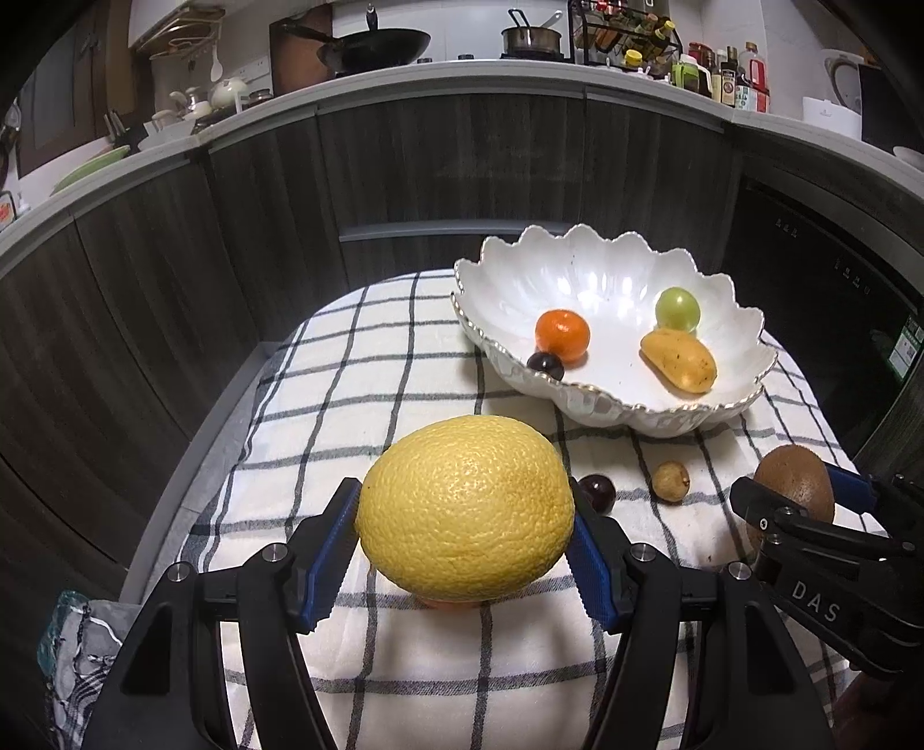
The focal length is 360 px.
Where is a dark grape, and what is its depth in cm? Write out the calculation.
Pixel: (547, 363)
Opposite edges: (531, 356), (564, 371)
Apparent size = sqrt((564 - 531)^2 + (371 - 356)^2) = 36 px
Actual size ≈ 2.7 cm
Distance from the camera = focal length * actual size / apparent size = 360 * 2.7 / 36 = 27.0 cm
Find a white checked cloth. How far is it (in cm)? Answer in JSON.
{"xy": [511, 672], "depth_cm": 13.0}
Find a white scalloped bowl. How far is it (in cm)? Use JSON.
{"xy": [611, 282], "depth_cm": 36.3}
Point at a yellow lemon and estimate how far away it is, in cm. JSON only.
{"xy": [466, 509], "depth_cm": 7.4}
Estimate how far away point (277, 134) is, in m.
0.60
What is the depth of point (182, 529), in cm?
64.8
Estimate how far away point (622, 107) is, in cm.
51.1
